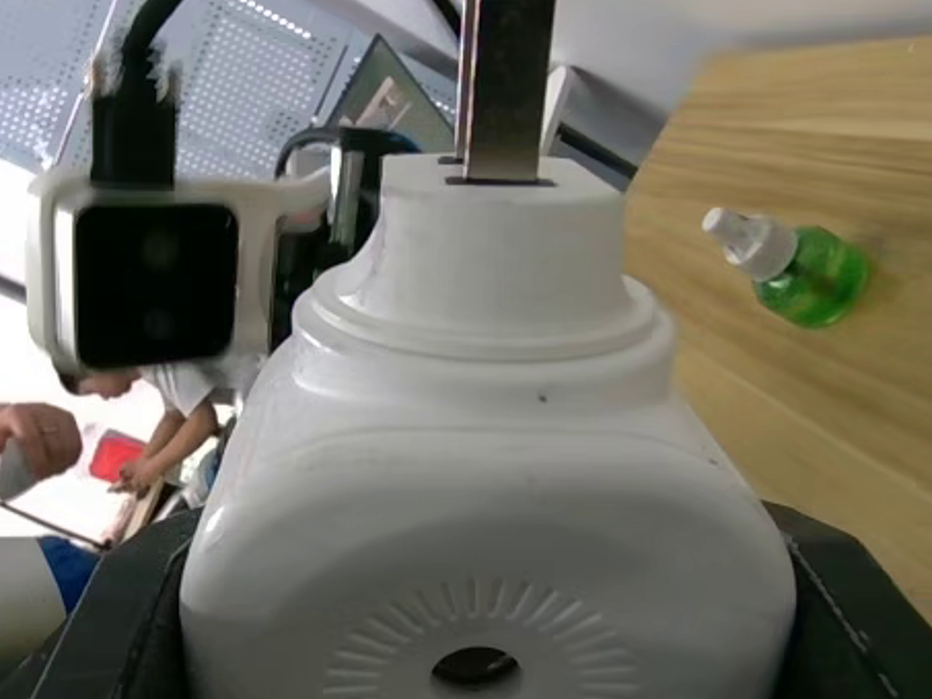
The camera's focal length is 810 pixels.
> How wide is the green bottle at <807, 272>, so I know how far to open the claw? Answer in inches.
roughly 1.4 in
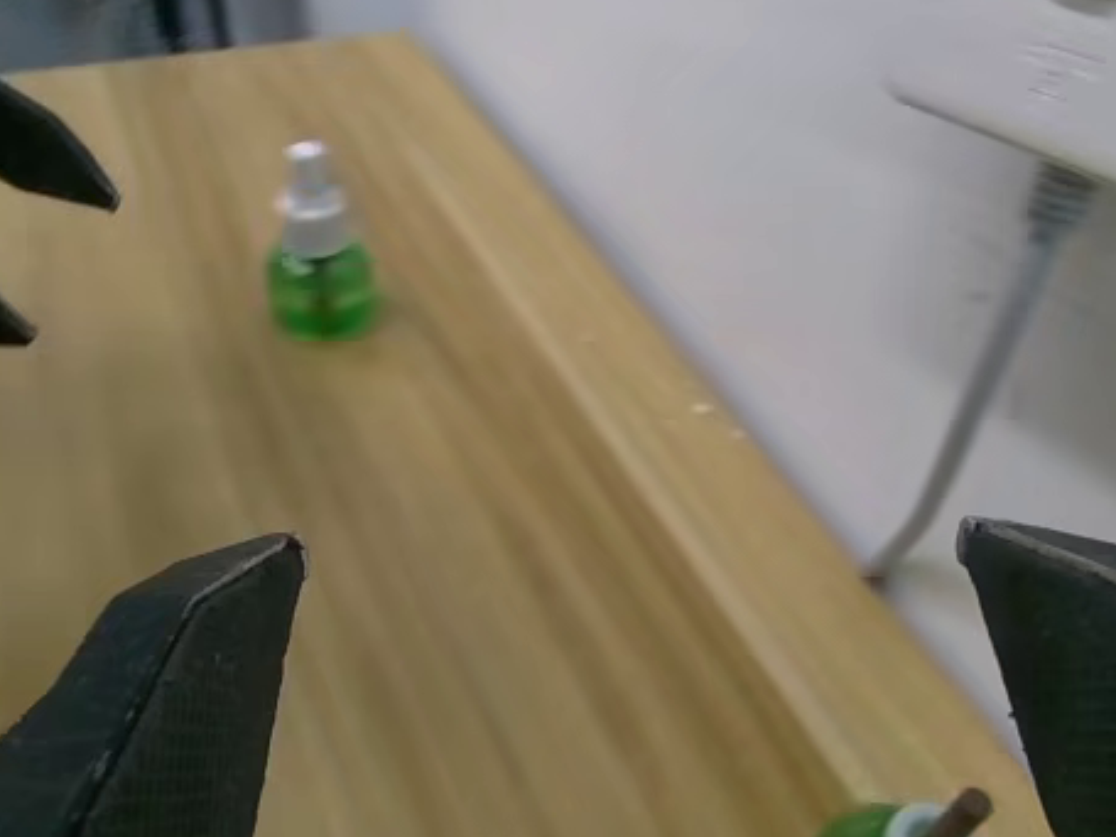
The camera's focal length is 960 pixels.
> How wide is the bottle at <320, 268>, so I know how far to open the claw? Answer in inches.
roughly 1.3 in
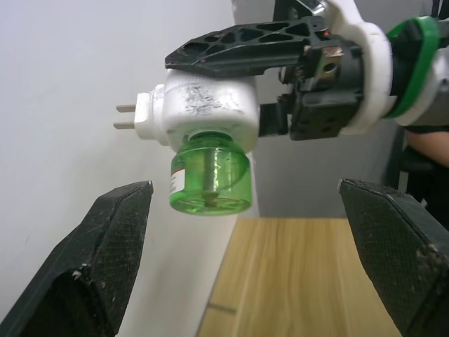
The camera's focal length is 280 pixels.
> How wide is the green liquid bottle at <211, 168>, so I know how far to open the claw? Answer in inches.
roughly 1.4 in
